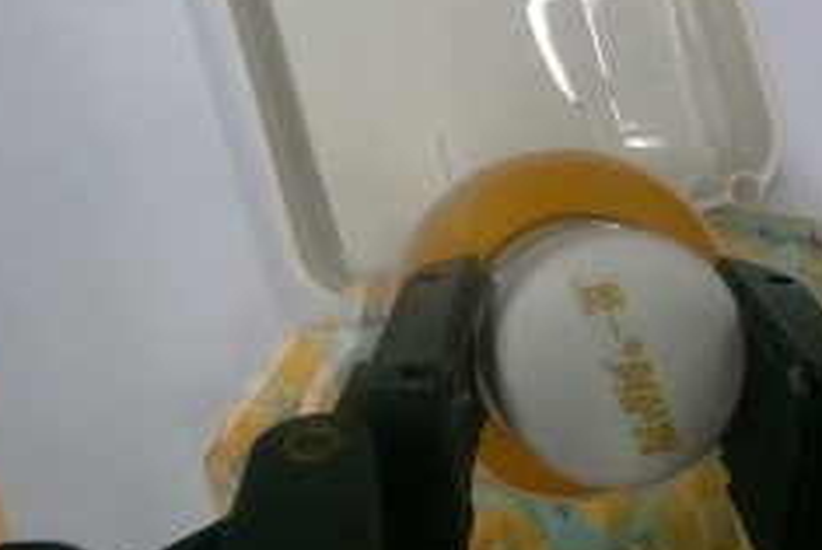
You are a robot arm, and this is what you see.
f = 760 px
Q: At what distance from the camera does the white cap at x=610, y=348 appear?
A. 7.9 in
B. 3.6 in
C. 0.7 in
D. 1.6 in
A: B
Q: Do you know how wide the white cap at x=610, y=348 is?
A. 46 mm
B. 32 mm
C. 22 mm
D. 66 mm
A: B
